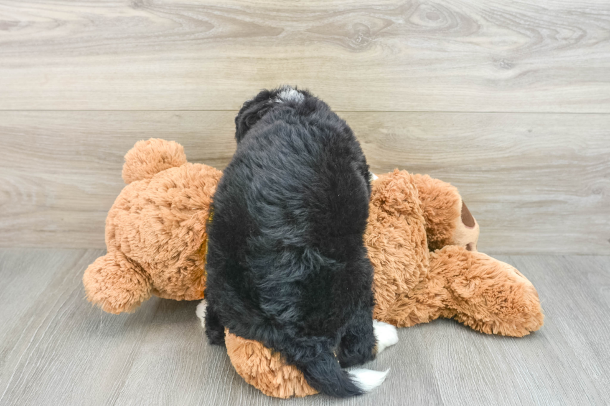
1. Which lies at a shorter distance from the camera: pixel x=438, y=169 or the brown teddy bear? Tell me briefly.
It's the brown teddy bear.
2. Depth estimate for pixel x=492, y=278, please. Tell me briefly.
Pixel x=492, y=278 sits about 61 centimeters away.
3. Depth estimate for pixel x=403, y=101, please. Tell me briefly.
Pixel x=403, y=101 sits about 69 centimeters away.
